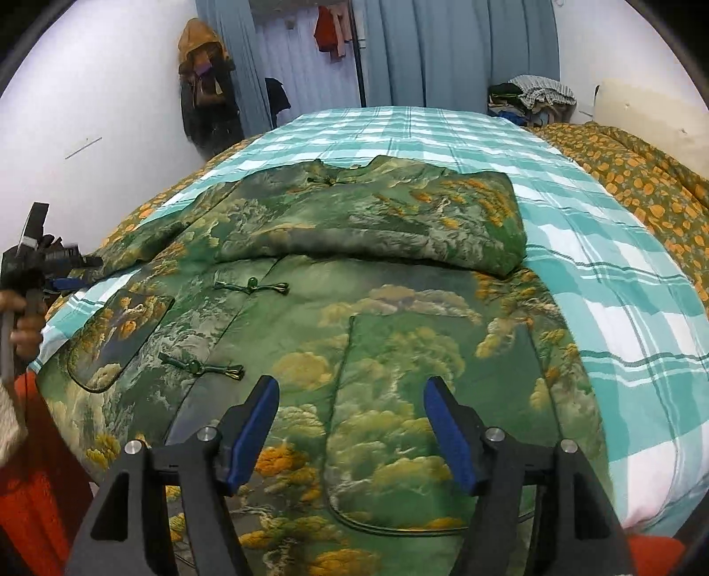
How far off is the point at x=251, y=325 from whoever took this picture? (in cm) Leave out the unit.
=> 20.7
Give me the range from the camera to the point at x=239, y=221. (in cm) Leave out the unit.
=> 36.3
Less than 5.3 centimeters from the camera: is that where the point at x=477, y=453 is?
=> no
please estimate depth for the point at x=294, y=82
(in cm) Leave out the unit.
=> 237.5
